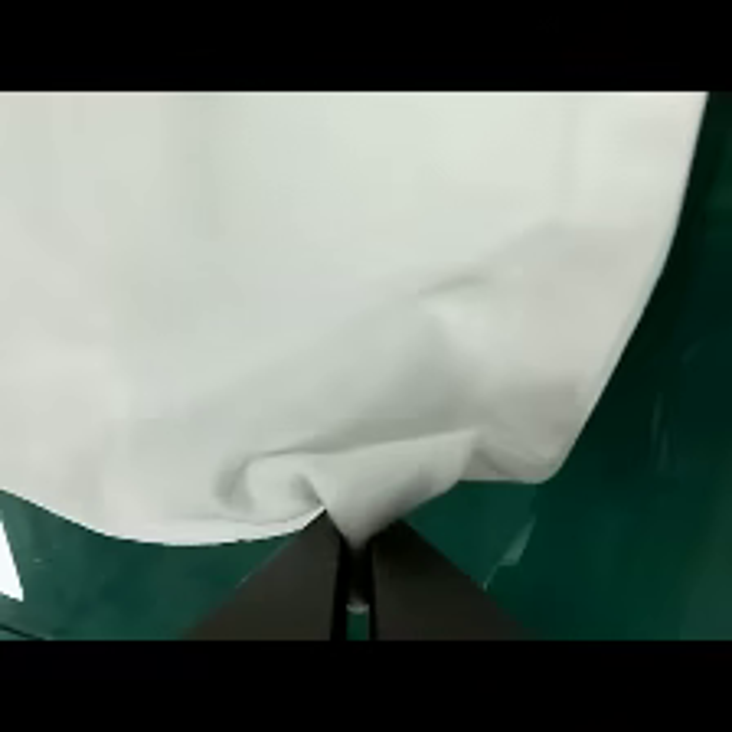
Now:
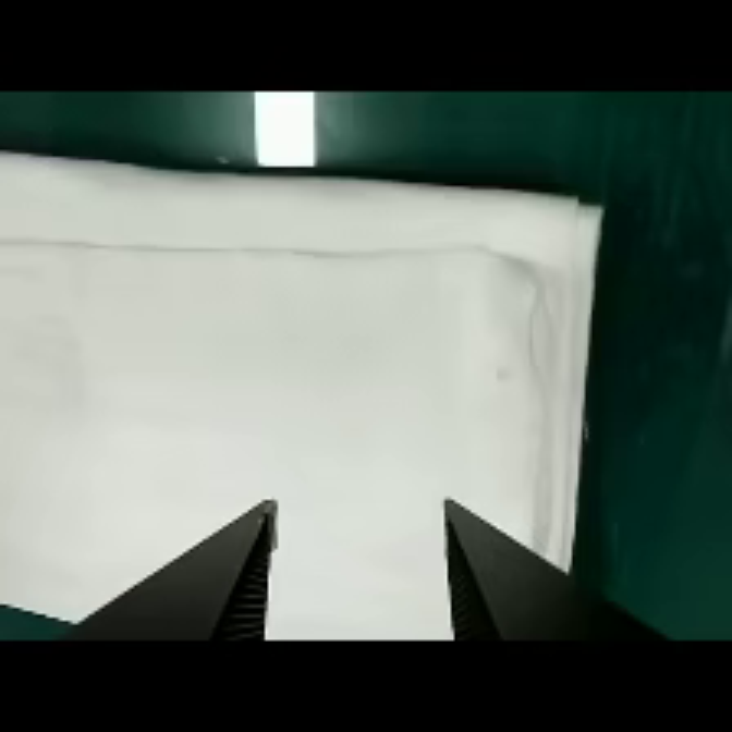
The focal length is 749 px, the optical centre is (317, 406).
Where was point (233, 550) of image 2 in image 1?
on the gripper
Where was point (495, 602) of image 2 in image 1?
on the gripper
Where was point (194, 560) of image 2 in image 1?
on the gripper
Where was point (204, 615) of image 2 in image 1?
on the gripper
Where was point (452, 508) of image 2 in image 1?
on the gripper
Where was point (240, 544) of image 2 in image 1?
on the gripper
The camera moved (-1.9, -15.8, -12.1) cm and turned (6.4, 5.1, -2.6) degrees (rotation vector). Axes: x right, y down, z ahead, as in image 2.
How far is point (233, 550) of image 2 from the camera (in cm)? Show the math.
Same point in image 1: it moves with the camera, so can't triangulate
Estimated depth ≈ 13.7 cm
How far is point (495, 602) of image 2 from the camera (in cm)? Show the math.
Same point in image 1: it moves with the camera, so can't triangulate
Estimated depth ≈ 12.3 cm
